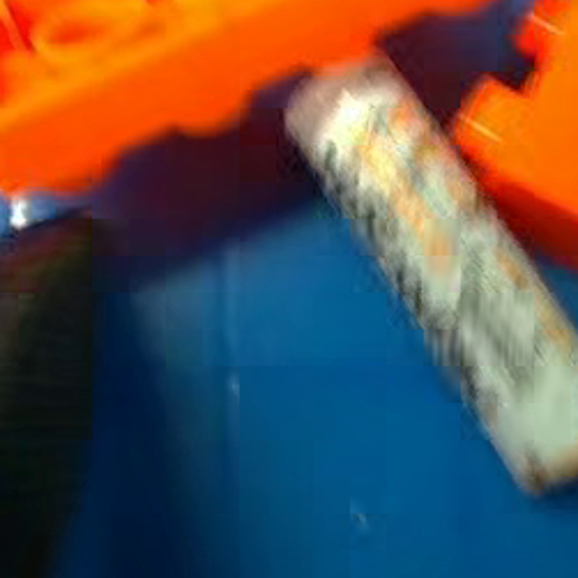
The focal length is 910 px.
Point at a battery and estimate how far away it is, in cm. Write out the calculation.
Position in the image: (459, 277)
Edges: (406, 305), (512, 235)
Apparent size = √((512 - 406)² + (305 - 235)²) = 127 px
Real size ≈ 1.3 cm
Distance from the camera = focal length × real size / apparent size = 910 × 1.3 / 127 = 9.3 cm
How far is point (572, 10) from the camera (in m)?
0.10
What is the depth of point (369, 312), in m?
0.10
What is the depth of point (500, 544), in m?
0.09
